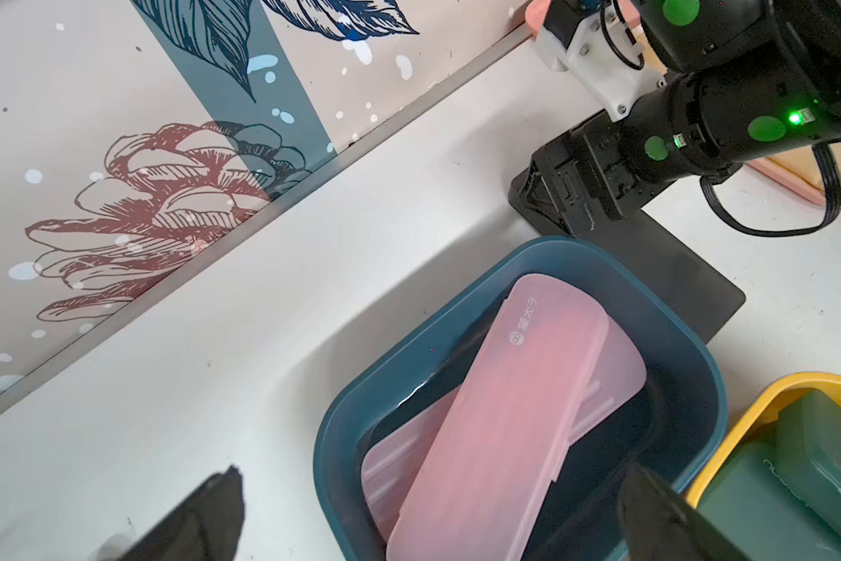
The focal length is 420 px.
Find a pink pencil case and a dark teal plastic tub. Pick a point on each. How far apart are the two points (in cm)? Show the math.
Pink pencil case: at (502, 440), depth ≈ 27.8 cm
Dark teal plastic tub: at (664, 429), depth ≈ 29.9 cm
Gap in the image plane ≈ 11.9 cm
Depth gap = 29.9 - 27.8 = 2.1 cm
Distance = √(gap in the image plane² + depth gap²) = √(11.9² + 2.1²) = 12.1 cm
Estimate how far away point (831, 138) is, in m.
0.18
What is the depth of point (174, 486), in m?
0.32
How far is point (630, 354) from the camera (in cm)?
31.2
